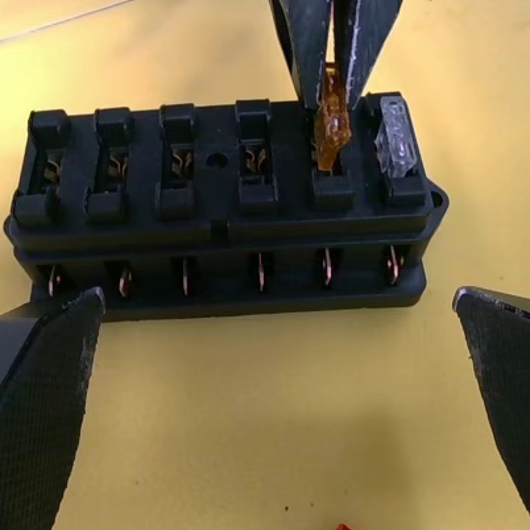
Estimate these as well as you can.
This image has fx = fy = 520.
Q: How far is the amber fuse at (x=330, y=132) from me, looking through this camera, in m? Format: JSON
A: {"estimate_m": 0.111}
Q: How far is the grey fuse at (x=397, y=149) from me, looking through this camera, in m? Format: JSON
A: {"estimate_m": 0.117}
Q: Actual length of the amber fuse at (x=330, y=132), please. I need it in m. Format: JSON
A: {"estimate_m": 0.023}
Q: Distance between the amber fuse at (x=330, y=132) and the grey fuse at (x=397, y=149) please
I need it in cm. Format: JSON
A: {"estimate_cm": 1.7}
